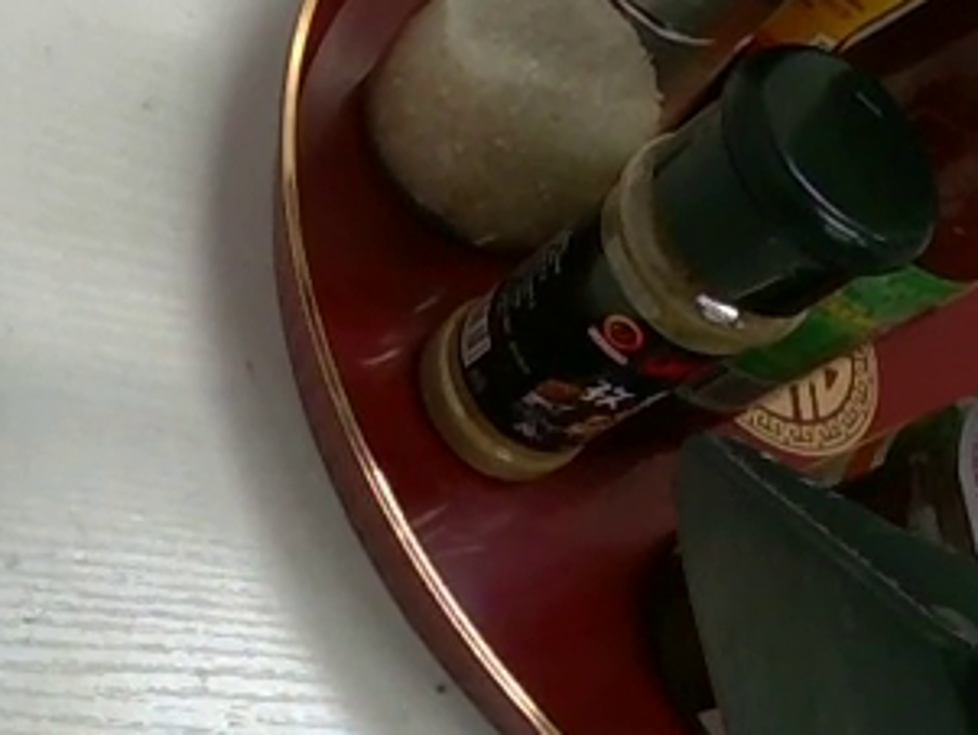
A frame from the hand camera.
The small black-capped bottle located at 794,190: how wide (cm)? around 3.5 centimeters
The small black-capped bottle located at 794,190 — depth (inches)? around 7.3 inches
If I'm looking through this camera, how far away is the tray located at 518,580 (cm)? around 26.2 centimeters
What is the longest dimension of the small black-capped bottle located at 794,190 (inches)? around 4.2 inches
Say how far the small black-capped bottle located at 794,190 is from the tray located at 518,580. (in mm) around 109 millimeters
